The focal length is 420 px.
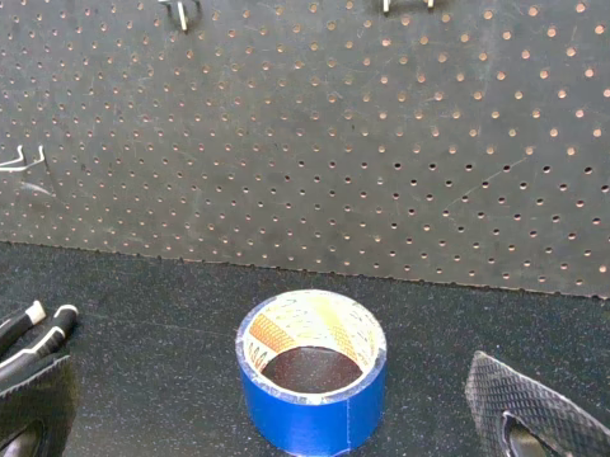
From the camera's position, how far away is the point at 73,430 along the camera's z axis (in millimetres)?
256

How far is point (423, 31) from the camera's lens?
0.30 meters

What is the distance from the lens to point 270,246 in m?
0.39

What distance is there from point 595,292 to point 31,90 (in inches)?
20.75

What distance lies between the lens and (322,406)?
0.709ft

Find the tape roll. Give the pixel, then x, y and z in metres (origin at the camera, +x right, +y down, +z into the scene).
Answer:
(313, 368), at (0.005, 0.099, 0.293)

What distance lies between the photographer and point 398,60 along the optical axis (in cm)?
31.0

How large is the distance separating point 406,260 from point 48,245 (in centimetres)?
39.2

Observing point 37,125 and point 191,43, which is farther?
point 37,125

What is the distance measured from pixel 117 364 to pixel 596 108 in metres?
0.39

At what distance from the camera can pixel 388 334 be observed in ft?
1.05

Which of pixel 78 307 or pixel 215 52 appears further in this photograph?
pixel 78 307

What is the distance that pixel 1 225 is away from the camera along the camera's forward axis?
0.46 metres

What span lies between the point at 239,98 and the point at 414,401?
10.35 inches

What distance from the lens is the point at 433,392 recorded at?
274mm

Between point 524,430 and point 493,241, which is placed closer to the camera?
point 524,430

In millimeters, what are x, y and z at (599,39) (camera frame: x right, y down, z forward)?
(190, -122, 284)

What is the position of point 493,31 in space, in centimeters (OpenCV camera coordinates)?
(12.7, -13.4, 29.3)
